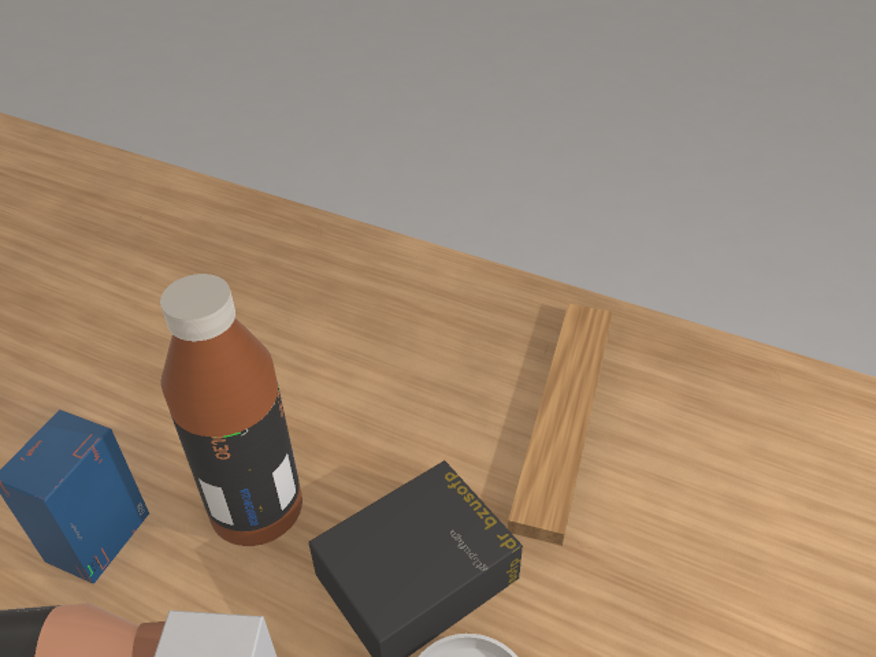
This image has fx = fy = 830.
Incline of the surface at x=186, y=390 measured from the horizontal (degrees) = 67
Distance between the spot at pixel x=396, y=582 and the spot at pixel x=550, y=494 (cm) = 10.8
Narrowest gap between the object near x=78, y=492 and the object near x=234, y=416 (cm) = 3.3
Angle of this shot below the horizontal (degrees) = 44
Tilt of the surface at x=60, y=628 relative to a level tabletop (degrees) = 9
